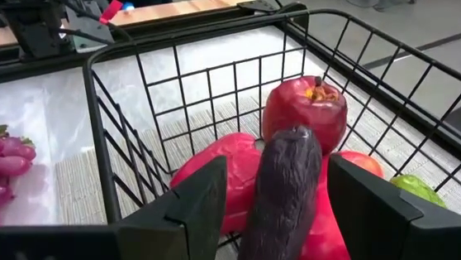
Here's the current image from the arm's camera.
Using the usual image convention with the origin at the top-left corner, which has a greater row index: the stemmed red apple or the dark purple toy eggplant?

the dark purple toy eggplant

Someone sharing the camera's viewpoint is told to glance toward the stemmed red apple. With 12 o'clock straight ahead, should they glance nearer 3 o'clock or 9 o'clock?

3 o'clock

